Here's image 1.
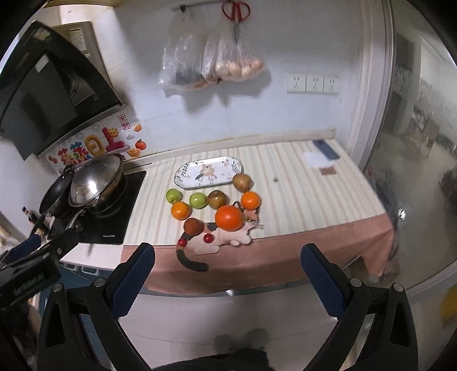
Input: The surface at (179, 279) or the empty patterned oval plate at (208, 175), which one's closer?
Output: The surface at (179, 279).
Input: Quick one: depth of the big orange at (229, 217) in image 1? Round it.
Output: Approximately 50 cm.
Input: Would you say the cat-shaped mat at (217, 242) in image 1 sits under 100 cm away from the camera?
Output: Yep.
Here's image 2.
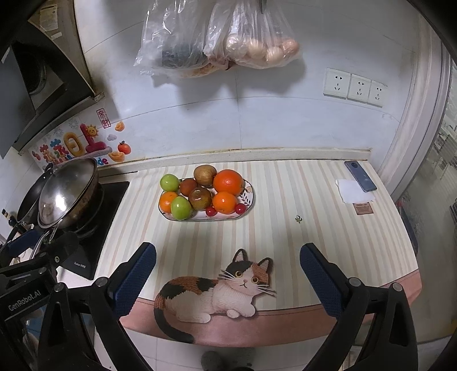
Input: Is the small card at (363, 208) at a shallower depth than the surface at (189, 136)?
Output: Yep.
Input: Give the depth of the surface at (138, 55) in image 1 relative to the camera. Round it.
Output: Approximately 44 cm.
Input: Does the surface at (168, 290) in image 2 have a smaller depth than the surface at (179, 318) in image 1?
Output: Yep.
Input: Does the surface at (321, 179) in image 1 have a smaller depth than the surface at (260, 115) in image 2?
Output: Nope.
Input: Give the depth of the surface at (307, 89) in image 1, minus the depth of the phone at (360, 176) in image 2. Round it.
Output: 10 cm.
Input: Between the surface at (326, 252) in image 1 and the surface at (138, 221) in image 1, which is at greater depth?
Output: The surface at (138, 221) in image 1.
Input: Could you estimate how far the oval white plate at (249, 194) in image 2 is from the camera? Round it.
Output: Approximately 48 cm.
